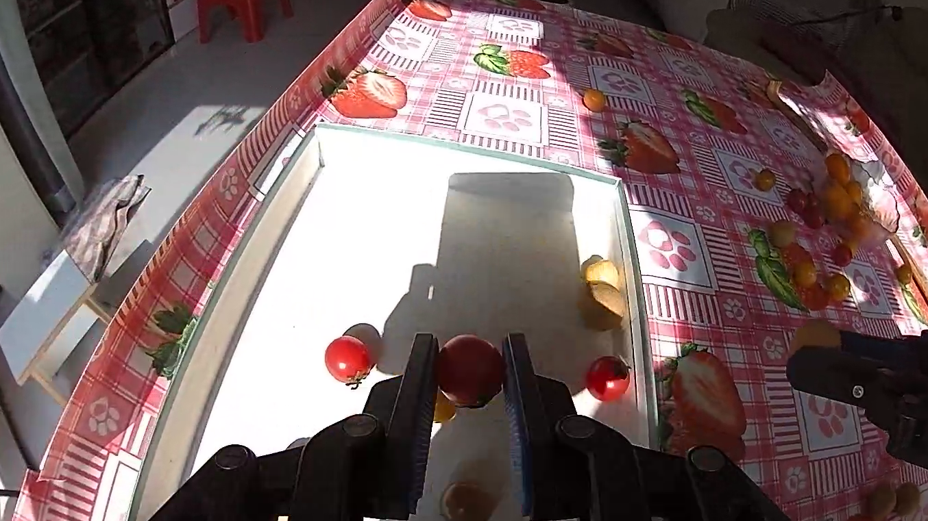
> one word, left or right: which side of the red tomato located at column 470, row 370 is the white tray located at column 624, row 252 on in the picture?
right
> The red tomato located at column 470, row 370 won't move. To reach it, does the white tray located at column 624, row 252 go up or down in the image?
down
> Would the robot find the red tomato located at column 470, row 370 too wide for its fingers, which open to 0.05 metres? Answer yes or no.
no
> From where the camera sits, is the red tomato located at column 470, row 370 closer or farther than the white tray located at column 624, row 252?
closer
